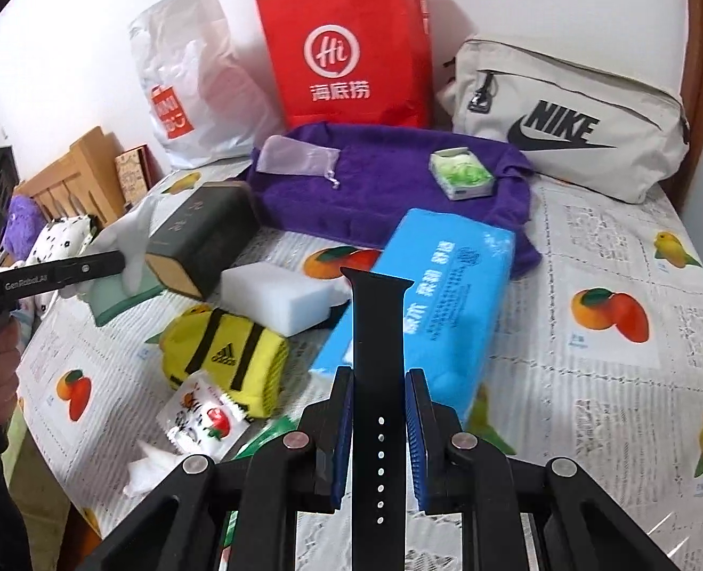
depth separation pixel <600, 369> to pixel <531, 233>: 10.5 cm
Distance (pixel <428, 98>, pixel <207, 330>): 44.8 cm
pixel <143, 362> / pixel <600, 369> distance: 39.8 cm
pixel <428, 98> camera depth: 44.4 cm
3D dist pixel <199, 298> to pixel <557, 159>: 44.9 cm
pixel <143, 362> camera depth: 26.7 cm
